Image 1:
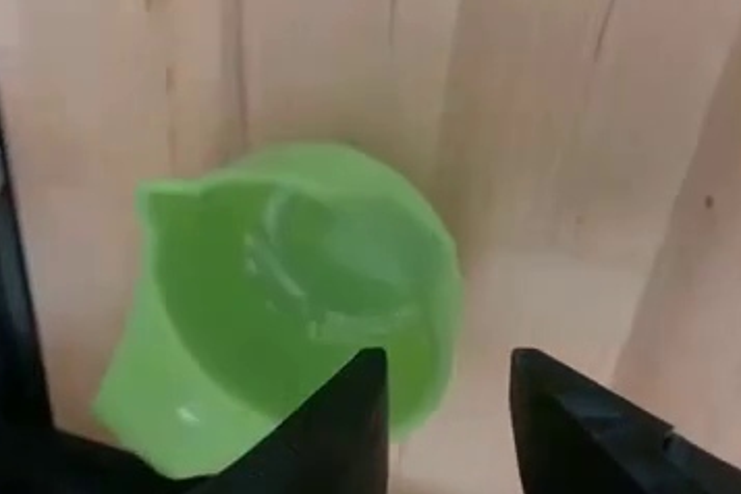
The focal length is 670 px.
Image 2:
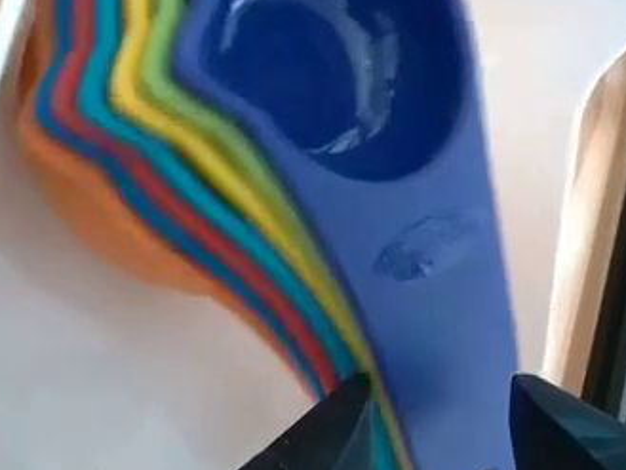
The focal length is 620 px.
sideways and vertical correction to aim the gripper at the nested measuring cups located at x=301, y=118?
26 millimeters to the left and 46 millimeters up.

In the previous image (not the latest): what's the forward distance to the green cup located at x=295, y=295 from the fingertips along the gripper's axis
Around 36 millimeters forward.

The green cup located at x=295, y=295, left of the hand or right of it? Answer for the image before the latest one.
My answer: left.

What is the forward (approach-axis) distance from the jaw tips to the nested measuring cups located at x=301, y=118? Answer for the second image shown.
That'd be 16 millimeters.

